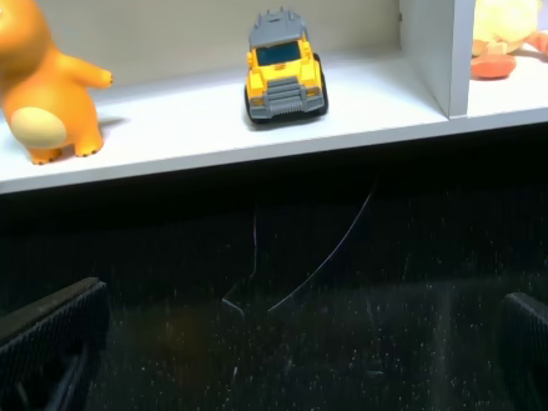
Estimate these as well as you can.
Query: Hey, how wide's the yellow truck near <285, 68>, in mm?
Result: 55 mm
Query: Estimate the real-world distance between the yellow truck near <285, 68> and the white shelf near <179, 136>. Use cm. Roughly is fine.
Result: 10 cm
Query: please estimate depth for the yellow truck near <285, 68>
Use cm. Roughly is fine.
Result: 31 cm
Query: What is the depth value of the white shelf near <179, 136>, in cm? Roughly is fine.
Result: 34 cm
